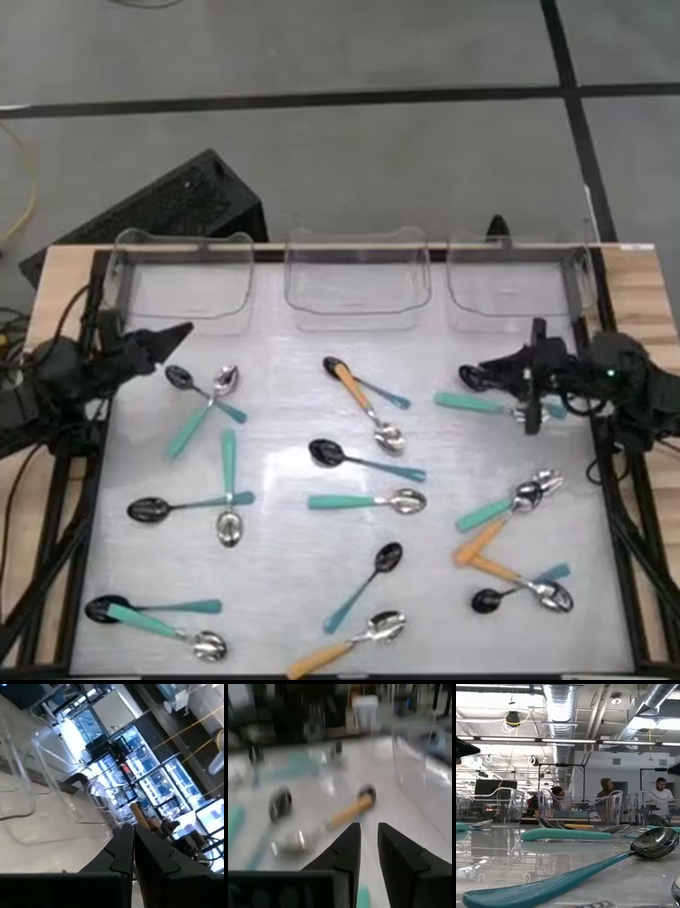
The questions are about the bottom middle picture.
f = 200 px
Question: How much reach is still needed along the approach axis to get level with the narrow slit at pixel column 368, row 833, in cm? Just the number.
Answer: 17.2

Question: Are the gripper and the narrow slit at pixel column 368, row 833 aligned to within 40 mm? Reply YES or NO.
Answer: NO

